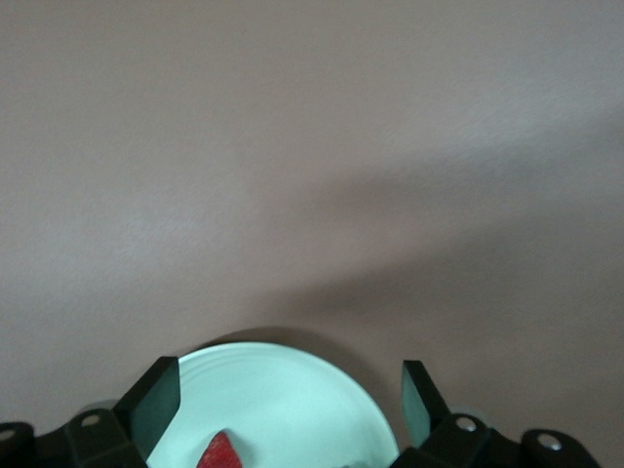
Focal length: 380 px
- What's the depth to the strawberry at (x=219, y=453) (centimetres)?
- 25.1 cm
- is the plate at (x=292, y=390) closer than 20 cm to the camera
Yes or no?
- No
- Measure the straight-line distance from the surface at (x=291, y=283) to the surface at (x=47, y=52). Use centimetres.
- 22.1 cm
- Find out if the surface at (x=169, y=157) is farther than 50 cm from the camera
Yes or no?
- No
- How far off is the surface at (x=291, y=283) from whoever took this picture (centimetres)?
- 26.3 cm
- If I'm looking through this camera, how far away is the surface at (x=233, y=72) (centimetres)?
- 25.1 cm
- Is the camera more than 60 cm away from the surface at (x=55, y=33)? Yes or no?
- No
- I need to know if the surface at (x=275, y=272) is closer than 11 cm to the camera. Yes or no?
- No
